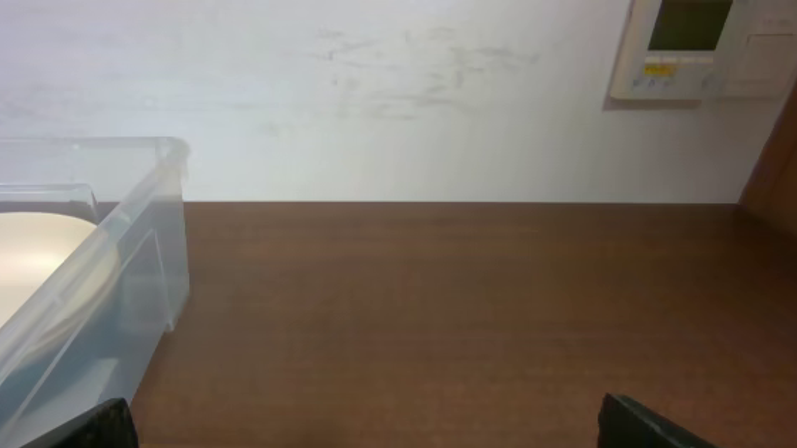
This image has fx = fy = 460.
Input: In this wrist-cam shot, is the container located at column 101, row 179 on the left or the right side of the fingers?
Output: Left.
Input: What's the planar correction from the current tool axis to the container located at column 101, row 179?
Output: 0.217m left; 0.032m down.
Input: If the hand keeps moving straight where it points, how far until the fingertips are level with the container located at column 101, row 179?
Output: 0.306m.
